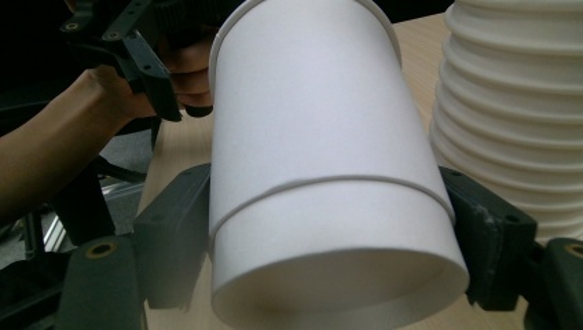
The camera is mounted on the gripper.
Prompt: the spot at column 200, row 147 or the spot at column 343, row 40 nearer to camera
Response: the spot at column 343, row 40

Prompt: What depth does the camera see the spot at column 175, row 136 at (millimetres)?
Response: 317 millimetres

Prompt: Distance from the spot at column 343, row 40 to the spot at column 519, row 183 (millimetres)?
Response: 113 millimetres

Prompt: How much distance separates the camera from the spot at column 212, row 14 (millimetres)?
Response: 185 millimetres

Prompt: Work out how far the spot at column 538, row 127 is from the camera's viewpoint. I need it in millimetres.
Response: 116 millimetres

